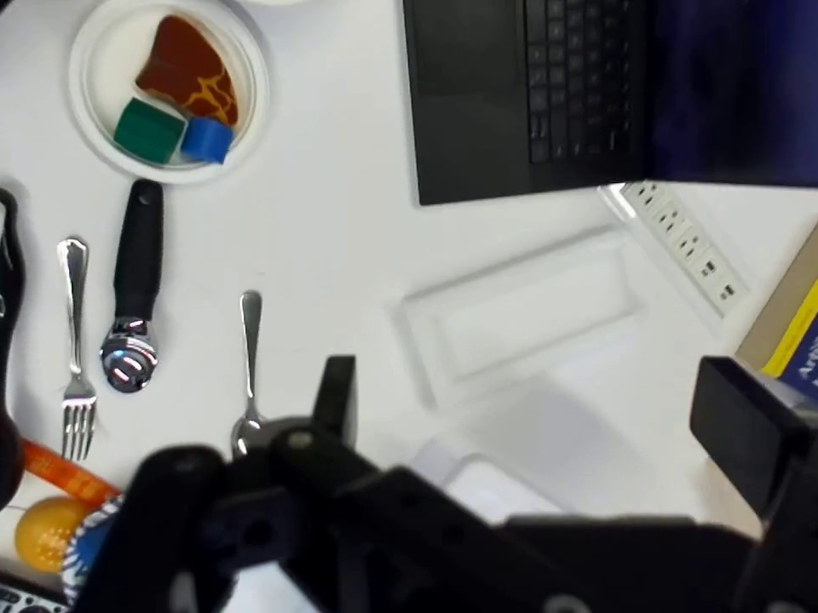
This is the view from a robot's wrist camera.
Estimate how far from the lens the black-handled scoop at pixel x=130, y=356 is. 53.1 cm
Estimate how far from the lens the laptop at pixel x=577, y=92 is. 59.2 cm
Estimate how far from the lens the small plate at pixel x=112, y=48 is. 49.4 cm
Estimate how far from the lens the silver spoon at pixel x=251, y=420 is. 60.1 cm
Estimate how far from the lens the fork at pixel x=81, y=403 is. 55.2 cm
